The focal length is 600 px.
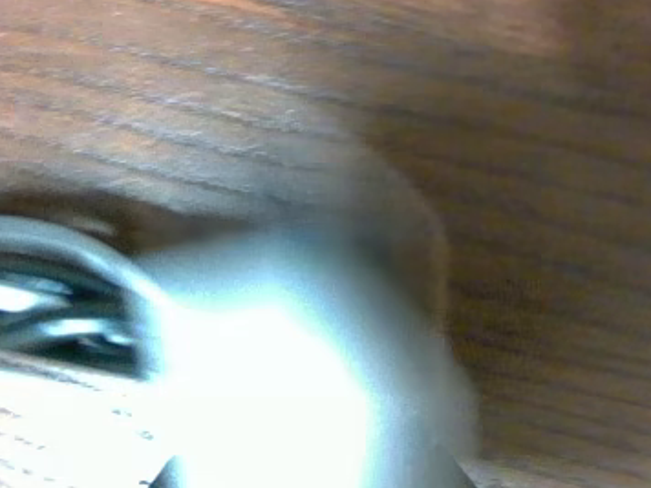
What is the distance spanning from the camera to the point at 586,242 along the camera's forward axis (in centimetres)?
8.6

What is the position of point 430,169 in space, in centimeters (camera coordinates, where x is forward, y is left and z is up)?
(8.7, -1.5, 1.1)

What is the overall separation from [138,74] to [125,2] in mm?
10

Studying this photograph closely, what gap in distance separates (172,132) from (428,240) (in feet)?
0.139

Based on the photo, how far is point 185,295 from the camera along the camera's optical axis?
0.308ft

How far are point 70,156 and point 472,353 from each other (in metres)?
0.071

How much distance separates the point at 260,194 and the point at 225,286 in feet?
0.051

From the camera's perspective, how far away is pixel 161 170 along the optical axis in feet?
0.303

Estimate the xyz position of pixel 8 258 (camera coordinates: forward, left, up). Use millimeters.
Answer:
(94, 52, -2)

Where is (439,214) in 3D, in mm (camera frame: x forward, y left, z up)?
(88, -17, 4)

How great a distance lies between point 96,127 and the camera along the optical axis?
0.092m

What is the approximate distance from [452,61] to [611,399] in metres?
0.055

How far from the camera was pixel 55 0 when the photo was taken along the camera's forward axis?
89 millimetres

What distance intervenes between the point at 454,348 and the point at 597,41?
47 mm

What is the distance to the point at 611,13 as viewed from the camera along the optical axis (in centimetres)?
7.9

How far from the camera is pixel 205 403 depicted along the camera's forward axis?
0.094 meters

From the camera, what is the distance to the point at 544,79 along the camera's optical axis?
0.082 metres

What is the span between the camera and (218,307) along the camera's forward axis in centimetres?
9.4
